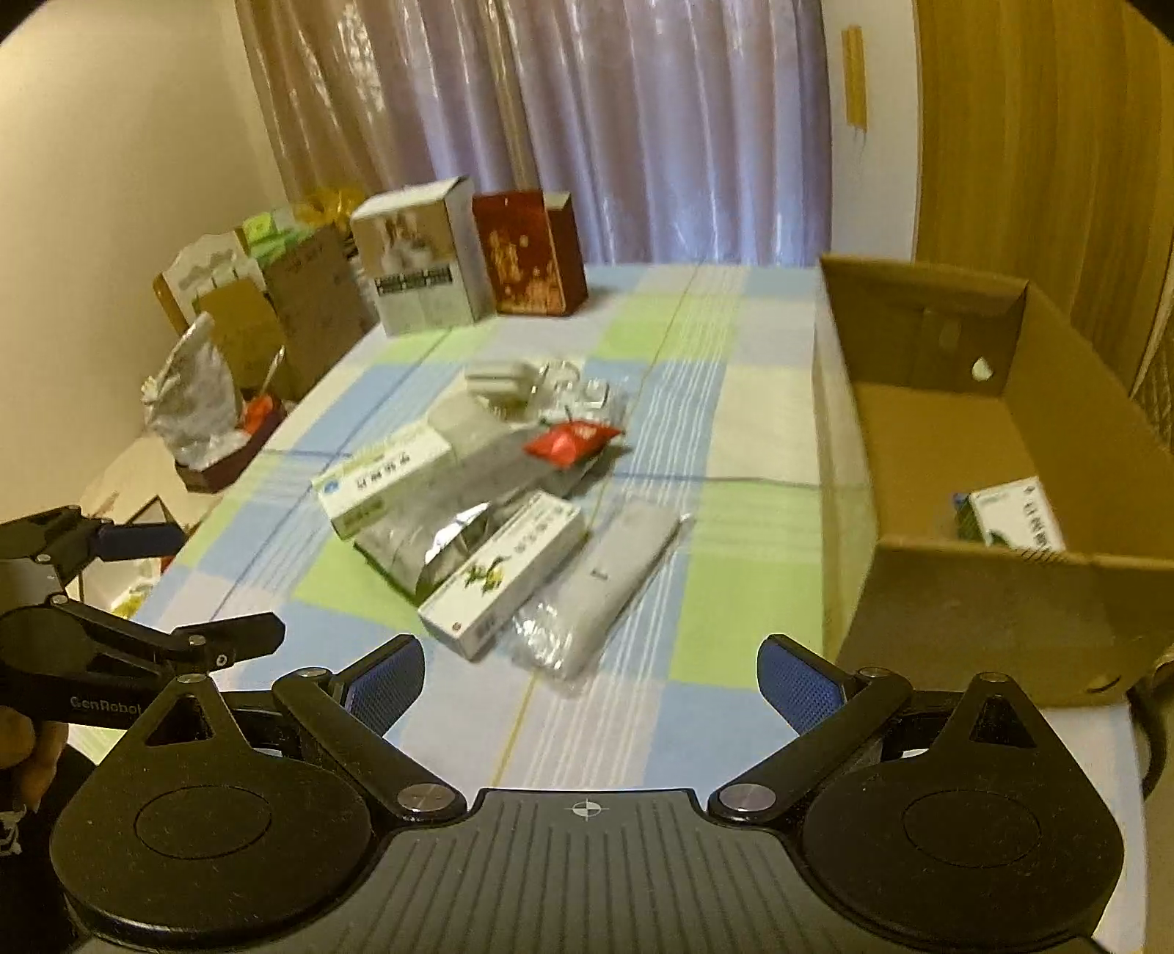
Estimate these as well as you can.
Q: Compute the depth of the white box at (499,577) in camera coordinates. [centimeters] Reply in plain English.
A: From where the picture was taken, the white box at (499,577) is about 33.2 cm away.
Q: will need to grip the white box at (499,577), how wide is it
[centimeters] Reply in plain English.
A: The real width of the white box at (499,577) is roughly 4.4 cm.
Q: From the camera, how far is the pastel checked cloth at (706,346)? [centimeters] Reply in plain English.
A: From where the picture was taken, the pastel checked cloth at (706,346) is about 54.3 cm away.
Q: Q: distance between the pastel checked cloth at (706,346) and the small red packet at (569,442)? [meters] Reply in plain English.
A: In the real scene, the pastel checked cloth at (706,346) and the small red packet at (569,442) are separated by 0.227 m, point to point.
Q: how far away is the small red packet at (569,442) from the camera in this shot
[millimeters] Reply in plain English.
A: The estimated depth of the small red packet at (569,442) from the camera is 407 mm.
